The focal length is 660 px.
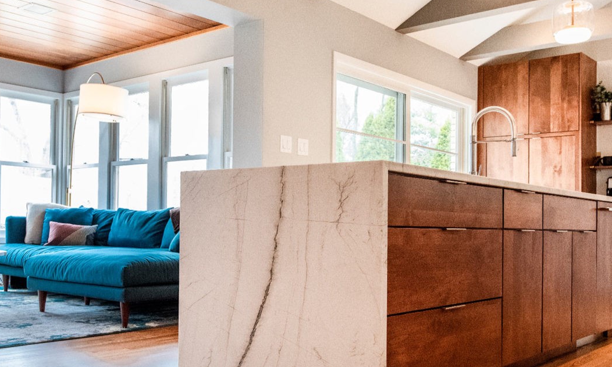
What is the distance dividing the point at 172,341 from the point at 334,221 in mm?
1819

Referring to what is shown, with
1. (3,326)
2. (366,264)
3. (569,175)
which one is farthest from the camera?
(569,175)

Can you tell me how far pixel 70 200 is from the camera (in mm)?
6708

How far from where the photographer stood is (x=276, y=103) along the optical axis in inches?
169

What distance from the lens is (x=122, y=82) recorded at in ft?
21.9

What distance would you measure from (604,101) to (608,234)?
2.87 meters

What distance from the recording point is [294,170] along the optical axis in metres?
2.18

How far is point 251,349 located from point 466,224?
878mm

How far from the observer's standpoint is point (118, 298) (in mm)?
3883

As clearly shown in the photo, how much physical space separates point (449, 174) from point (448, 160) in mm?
4429

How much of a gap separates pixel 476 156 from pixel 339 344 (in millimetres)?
5053

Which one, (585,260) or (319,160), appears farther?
(319,160)

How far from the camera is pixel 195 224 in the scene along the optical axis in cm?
248

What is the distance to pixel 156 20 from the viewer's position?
18.3ft

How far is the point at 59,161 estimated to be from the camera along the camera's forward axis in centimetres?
736

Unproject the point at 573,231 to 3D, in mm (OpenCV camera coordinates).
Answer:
(1327, 237, 3268)

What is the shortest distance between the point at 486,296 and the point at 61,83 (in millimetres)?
6195

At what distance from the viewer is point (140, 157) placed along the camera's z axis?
659 centimetres

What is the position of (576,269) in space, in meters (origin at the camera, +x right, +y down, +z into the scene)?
(1.35, 0.43, 3.29)

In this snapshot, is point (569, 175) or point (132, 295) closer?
point (132, 295)

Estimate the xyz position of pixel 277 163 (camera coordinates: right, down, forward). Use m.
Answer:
(-0.18, -0.13, 4.28)

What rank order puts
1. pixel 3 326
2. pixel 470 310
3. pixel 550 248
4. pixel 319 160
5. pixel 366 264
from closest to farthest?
pixel 366 264 → pixel 470 310 → pixel 550 248 → pixel 3 326 → pixel 319 160

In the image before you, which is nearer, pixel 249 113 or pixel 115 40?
pixel 249 113
